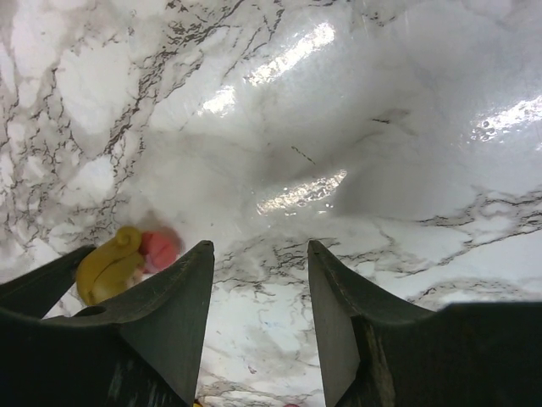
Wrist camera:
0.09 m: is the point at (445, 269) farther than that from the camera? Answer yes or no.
Yes.

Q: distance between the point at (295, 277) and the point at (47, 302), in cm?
I get 14 cm.

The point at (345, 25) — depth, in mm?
About 121 mm from the camera.

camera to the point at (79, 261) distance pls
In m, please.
Looks like 0.18 m.

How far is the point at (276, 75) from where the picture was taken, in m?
0.14 m.

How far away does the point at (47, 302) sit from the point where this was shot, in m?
The point at (47, 302) sits about 0.18 m away.

